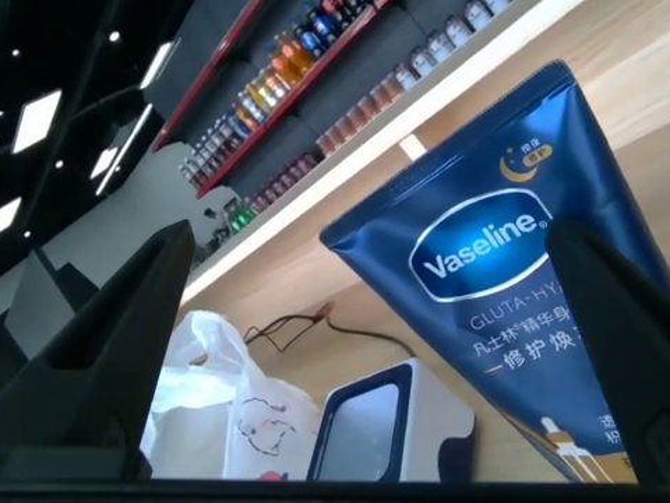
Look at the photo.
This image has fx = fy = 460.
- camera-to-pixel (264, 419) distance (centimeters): 41.4
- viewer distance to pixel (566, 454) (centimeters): 16.1
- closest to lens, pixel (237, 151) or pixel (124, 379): pixel (124, 379)
